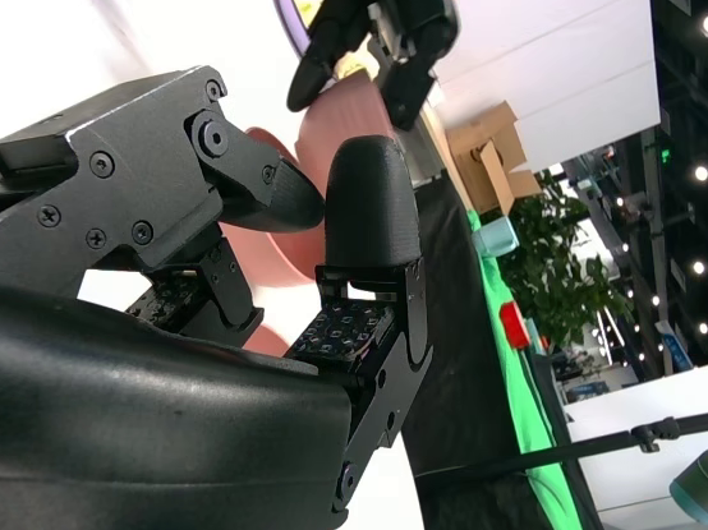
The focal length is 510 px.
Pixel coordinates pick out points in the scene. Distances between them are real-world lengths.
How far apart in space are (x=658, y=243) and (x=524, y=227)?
1.907m

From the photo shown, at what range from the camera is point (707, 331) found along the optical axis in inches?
183.61

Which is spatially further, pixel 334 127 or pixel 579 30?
pixel 579 30

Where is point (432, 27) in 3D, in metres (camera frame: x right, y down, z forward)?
(0.049, -0.147, 0.313)

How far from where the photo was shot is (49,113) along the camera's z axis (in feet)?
0.873

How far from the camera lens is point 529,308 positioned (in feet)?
12.516

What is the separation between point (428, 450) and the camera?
0.888 meters

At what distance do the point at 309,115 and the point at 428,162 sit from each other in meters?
1.877

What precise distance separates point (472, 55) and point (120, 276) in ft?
7.077

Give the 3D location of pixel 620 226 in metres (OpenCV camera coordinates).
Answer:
(2.570, -0.370, 4.806)

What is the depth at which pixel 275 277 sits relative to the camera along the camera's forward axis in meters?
0.368

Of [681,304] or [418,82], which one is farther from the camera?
[681,304]

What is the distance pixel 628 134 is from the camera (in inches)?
95.43

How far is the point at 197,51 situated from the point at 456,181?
5.854ft

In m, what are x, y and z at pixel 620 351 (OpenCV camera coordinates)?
(2.532, 0.827, 4.709)

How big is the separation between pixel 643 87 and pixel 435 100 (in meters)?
0.967

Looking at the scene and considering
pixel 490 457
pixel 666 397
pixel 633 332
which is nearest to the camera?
pixel 490 457

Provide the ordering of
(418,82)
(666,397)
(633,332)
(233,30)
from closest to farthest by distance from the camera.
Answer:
(418,82) → (233,30) → (666,397) → (633,332)

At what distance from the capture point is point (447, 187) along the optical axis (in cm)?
121.3

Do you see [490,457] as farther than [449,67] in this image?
No

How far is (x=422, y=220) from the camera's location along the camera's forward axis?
3.836 feet

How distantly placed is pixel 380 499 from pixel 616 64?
2.341 metres

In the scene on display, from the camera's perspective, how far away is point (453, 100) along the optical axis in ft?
7.424
